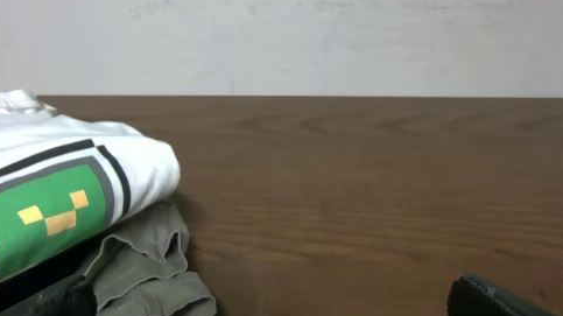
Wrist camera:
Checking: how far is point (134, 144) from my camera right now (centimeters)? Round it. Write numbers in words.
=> Twenty-six centimetres
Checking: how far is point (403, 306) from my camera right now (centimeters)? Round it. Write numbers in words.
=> Twenty-nine centimetres
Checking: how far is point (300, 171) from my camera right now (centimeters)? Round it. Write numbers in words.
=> Forty-four centimetres
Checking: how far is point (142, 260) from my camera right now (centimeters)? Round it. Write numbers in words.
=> Twenty-five centimetres
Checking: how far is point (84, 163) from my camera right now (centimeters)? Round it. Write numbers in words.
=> Twenty-two centimetres
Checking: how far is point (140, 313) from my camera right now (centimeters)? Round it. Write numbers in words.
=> Twenty-one centimetres
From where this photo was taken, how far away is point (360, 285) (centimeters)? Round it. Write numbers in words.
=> Thirty centimetres
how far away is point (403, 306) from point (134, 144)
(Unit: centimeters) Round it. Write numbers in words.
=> Twenty-three centimetres
